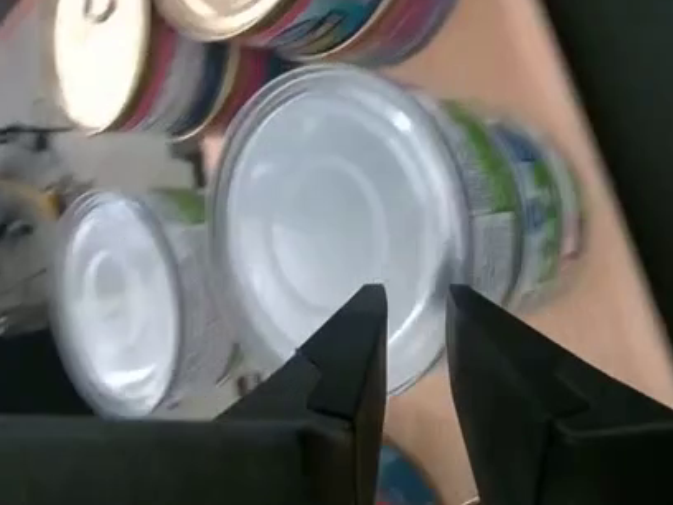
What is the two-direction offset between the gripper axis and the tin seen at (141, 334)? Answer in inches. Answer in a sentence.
Aligning the claw with the tin seen at (141, 334) in gripper coordinates takes 3.4 inches left and 1.6 inches down.
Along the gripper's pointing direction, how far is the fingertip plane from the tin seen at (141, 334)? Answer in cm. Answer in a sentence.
The along-axis distance from the fingertips to the tin seen at (141, 334) works out to 5.9 centimeters.
